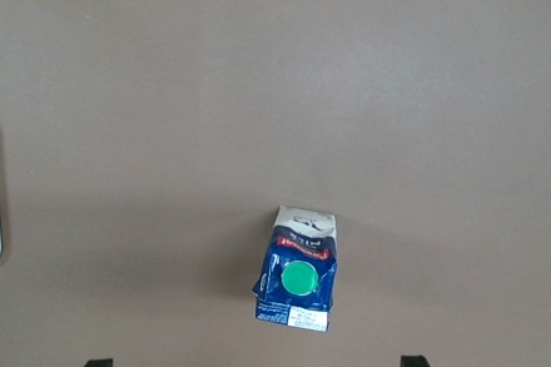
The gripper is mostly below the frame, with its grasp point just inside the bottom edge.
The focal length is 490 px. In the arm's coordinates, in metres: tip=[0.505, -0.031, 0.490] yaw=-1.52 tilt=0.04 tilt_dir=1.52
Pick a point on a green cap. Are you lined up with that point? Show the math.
Green cap: at (299, 274)
Going straight down, the gripper lands at: (293, 192)
Error right in the picture ≈ 0.010 m
Error up in the picture ≈ -0.057 m
Picture right, in the arm's axes = (cos(yaw), sin(yaw)) = (cos(-1.52), sin(-1.52)) = (0.051, -0.999)
Picture up, in the arm's axes = (-sin(yaw), cos(yaw)) = (0.999, 0.051)
Move = error right × picture right + error up × picture up = 0.010 × (0.051, -0.999) + (-0.057) × (0.999, 0.051) = (-0.056, -0.013) m
Target = tip + move = (0.505, -0.031) + (-0.056, -0.013) = (0.449, -0.044) m
Distance to move = √((-0.056)² + (-0.013)²) = 0.057 m
Lined up (within 0.02 m)? 0.057 ≥ 0.02, so no
